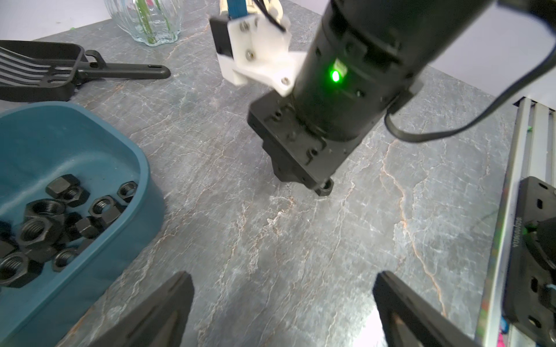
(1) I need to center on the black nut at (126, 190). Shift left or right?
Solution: left
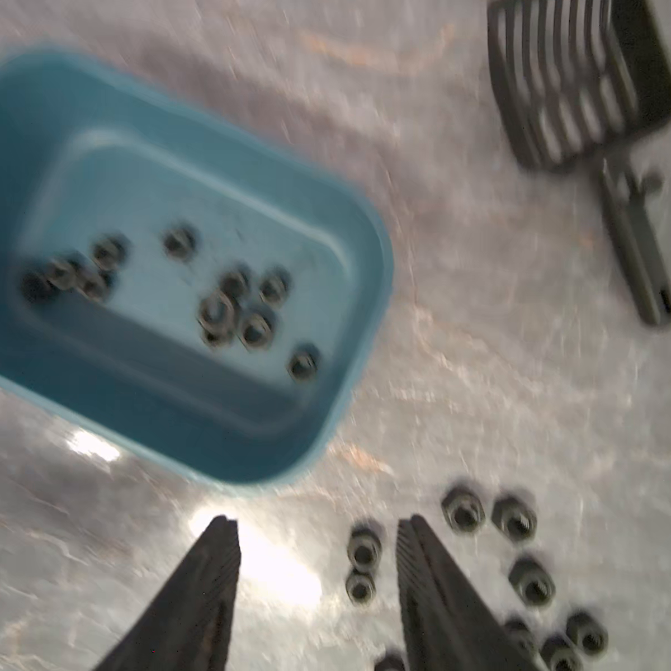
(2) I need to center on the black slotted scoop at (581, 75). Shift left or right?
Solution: right
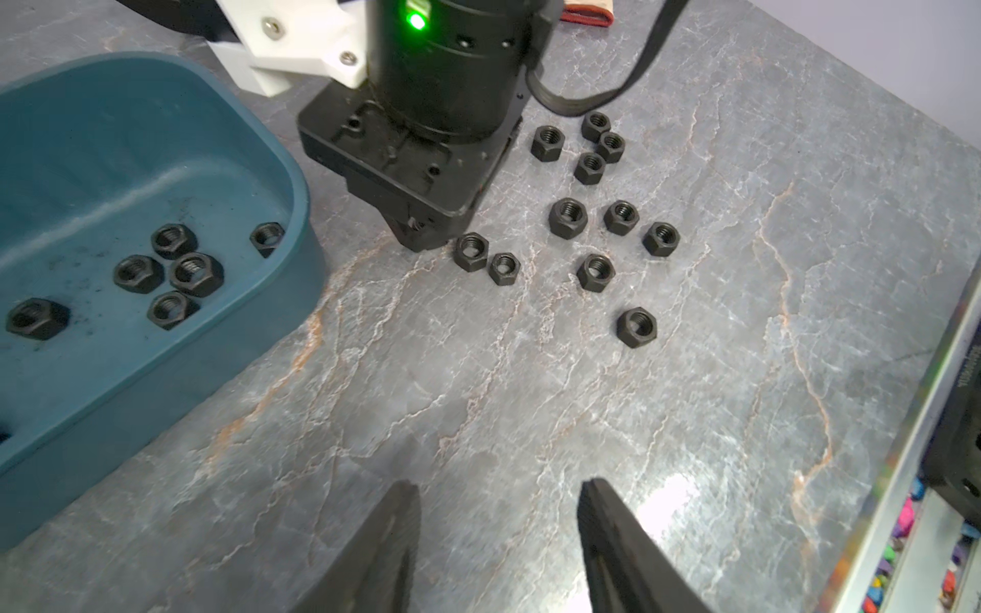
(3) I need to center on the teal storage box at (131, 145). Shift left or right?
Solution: left
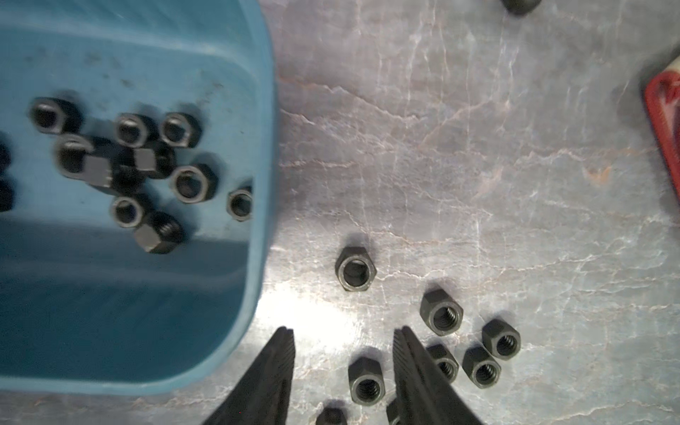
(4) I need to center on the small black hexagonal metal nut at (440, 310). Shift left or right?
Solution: right
